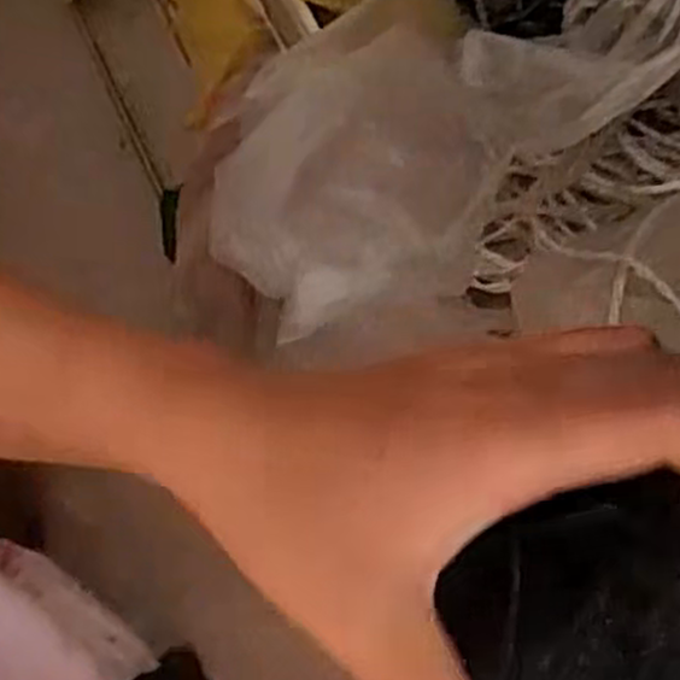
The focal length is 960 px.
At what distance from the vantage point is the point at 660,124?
449mm

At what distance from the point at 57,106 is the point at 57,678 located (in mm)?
1565

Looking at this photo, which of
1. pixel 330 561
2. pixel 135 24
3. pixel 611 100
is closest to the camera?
pixel 330 561

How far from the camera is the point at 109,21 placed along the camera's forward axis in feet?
5.501

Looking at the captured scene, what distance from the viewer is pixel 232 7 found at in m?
0.881

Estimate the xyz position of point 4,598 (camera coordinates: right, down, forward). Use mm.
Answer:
(-119, 93, 350)

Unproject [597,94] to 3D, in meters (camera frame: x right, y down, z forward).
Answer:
(0.096, -0.092, 0.355)

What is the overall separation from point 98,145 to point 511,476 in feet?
5.419

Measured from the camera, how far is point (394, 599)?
213 mm

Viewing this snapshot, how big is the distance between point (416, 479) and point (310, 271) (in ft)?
0.297

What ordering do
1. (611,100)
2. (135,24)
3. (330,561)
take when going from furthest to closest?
1. (135,24)
2. (611,100)
3. (330,561)

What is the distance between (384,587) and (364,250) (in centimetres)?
11.5

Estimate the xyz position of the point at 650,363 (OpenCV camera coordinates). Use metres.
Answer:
(0.076, 0.006, 0.229)

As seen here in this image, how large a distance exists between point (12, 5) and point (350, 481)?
1785 millimetres

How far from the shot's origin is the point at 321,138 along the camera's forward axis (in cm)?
32.1

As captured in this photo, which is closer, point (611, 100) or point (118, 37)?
point (611, 100)

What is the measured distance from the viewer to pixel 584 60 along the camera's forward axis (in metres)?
0.361

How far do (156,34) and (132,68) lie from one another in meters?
0.072

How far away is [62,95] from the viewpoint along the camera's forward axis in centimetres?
175.8

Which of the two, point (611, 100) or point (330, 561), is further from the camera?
point (611, 100)

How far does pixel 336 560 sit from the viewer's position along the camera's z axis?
0.220 meters

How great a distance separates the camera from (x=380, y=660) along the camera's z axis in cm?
21.1
